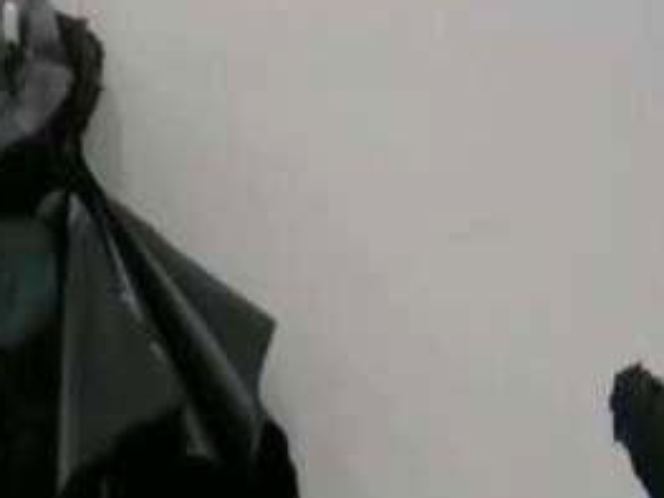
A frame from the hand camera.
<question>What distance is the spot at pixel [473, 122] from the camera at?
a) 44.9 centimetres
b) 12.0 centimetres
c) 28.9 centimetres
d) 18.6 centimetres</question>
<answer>a</answer>
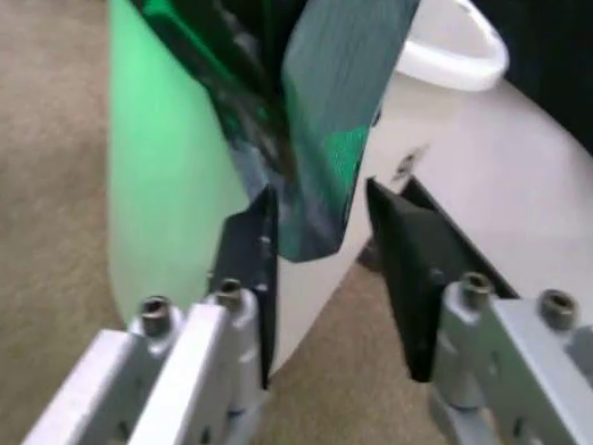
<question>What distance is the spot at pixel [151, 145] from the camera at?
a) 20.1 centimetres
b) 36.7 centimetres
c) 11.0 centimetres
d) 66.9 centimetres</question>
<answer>a</answer>
